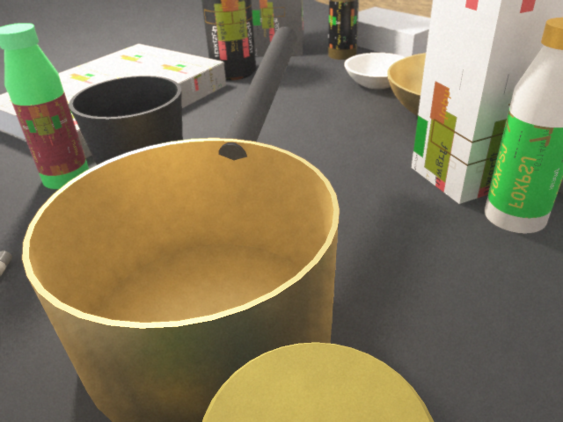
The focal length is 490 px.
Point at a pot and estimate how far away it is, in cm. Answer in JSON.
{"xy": [187, 262], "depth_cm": 37.6}
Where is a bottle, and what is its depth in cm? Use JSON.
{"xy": [41, 107], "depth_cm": 43.0}
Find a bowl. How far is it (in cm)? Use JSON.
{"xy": [372, 68], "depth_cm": 67.9}
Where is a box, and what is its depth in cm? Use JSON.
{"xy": [392, 32], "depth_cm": 72.4}
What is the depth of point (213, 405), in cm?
16.9
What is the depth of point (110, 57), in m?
0.693
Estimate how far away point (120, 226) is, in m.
0.346
